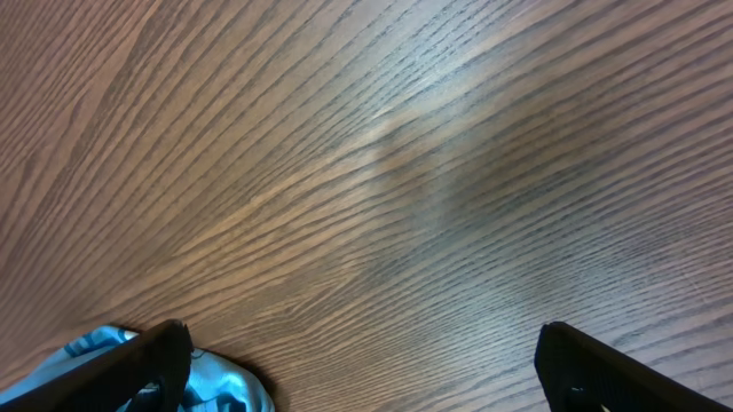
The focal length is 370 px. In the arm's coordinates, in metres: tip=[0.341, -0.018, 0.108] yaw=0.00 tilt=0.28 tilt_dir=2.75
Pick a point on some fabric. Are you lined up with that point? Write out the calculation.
Fabric: pixel (225, 389)
Going straight down, the gripper lands at: (419, 202)
Error right in the image ≈ -0.136 m
Error up in the image ≈ -0.156 m
Image right, in the arm's axes = (cos(yaw), sin(yaw)) = (cos(0.00), sin(0.00)) = (1.000, 0.000)
Image up, in the arm's axes = (-sin(yaw), cos(yaw)) = (0.000, 1.000)
Move = error right × image right + error up × image up = -0.136 × (1.000, 0.000) + (-0.156) × (0.000, 1.000) = (-0.136, -0.156) m
Goal = tip + move = (0.341, -0.018) + (-0.136, -0.156) = (0.205, -0.174) m
Length of the move = √((-0.136)² + (-0.156)²) = 0.207 m
Lined up (within 0.02 m)? 0.207 ≥ 0.02, so no
